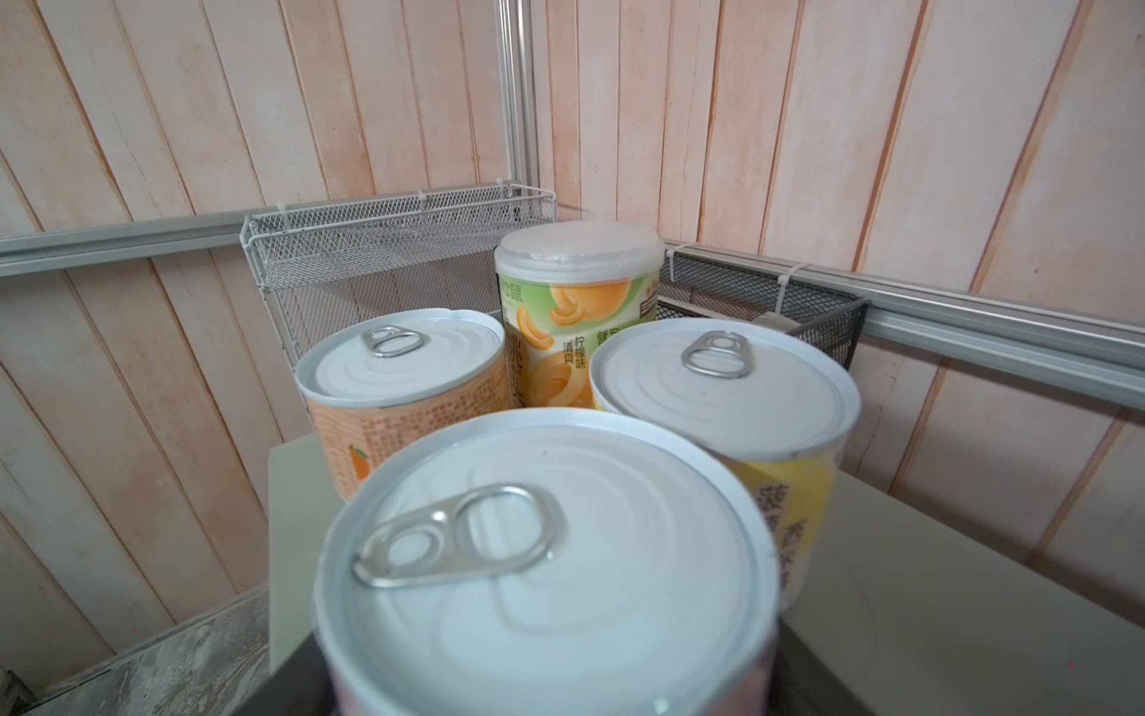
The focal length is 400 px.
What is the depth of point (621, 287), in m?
0.153
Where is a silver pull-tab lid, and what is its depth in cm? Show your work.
Pixel: (451, 560)
Edge pixels: (354, 560), (558, 515)
Span in pixels = √((558 − 354)² + (560 − 515)²) = 209 px
Actual span ≈ 3.8 cm
Depth = focal length × actual span ÷ span in pixels = 400 × 3.8 ÷ 209 = 7.3 cm
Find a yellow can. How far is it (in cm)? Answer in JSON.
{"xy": [749, 391], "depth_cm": 11.5}
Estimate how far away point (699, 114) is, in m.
0.366
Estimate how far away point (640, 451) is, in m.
0.093
